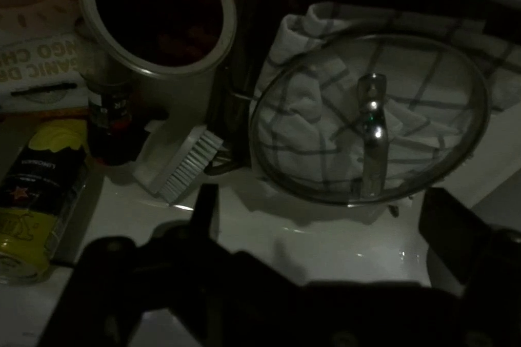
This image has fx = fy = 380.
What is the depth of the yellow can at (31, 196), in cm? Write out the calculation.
Actual size ≈ 5.6 cm
Edges: (2, 179), (68, 219)
Size in the image = √((68 - 2)² + (219 - 179)²) = 77 px
Distance from the camera = focal length × actual size / size in the image = 380 × 5.6 / 77 = 27.6 cm
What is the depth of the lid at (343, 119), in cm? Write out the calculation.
Actual size ≈ 16.3 cm
Edges: (250, 122), (488, 116)
Size in the image = √((488 - 250)² + (122 - 116)²) = 238 px
Distance from the camera = focal length × actual size / size in the image = 380 × 16.3 / 238 = 26.0 cm
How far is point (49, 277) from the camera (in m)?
0.30
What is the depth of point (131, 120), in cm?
30.8
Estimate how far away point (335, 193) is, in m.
0.33
